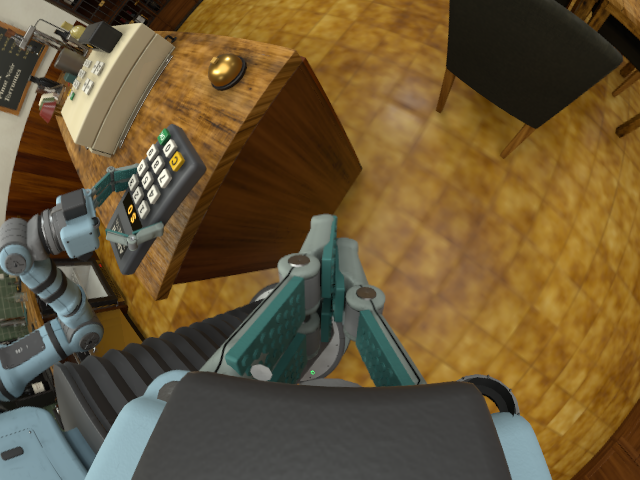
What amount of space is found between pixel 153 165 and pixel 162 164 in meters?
0.020

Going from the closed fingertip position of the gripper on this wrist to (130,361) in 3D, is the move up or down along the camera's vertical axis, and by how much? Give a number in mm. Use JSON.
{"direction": "down", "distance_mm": 201}

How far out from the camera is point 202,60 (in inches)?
19.35

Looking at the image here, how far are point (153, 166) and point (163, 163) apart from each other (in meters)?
0.020

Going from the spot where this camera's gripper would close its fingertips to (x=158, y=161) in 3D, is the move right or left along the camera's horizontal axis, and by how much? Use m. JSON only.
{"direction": "left", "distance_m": 0.230}

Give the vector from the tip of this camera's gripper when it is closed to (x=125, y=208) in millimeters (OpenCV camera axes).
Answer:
(-324, -65, 209)

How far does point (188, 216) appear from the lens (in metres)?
0.474

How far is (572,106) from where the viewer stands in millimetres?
893

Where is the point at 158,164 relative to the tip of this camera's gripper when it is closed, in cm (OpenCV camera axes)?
(-23.0, -11.7, 16.9)

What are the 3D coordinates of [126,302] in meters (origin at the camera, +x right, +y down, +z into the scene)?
(-1.733, 0.560, 1.842)

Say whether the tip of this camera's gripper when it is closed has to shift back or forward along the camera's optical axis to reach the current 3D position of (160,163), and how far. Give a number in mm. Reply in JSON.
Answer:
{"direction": "forward", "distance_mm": 168}

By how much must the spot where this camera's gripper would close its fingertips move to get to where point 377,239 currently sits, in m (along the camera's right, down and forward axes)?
(0.273, -0.016, 1.118)

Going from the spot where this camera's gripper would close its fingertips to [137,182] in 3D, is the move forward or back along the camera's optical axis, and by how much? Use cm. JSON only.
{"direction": "forward", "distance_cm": 19.0}

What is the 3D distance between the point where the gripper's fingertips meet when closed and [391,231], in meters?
1.152

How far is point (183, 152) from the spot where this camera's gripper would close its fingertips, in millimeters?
285

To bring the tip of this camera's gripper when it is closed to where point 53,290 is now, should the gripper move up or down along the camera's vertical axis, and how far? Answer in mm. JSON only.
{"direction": "down", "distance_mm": 64}

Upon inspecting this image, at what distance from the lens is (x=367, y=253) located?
4.143 feet

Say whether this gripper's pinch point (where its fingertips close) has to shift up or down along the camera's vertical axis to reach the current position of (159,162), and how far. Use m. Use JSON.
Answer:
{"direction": "up", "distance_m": 0.120}

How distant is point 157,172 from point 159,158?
0.065 ft

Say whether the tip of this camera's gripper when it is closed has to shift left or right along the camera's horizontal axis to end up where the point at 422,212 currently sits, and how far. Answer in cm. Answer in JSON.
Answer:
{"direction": "right", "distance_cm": 48.8}
